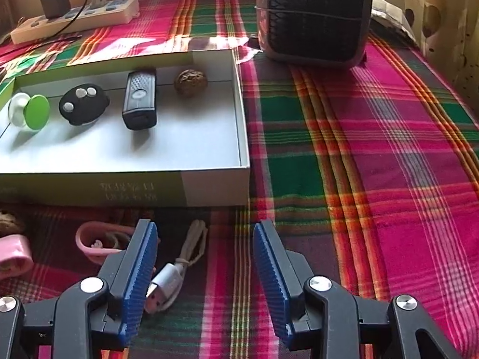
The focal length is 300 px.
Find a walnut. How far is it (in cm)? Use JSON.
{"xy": [190, 80], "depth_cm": 25.2}
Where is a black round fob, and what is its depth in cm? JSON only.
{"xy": [83, 105], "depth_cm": 25.0}
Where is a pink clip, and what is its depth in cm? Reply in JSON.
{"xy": [96, 240], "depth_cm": 15.8}
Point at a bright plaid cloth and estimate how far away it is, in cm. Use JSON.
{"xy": [373, 167], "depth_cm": 19.7}
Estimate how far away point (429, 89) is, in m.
0.266
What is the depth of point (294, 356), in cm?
11.8
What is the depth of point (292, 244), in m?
0.163
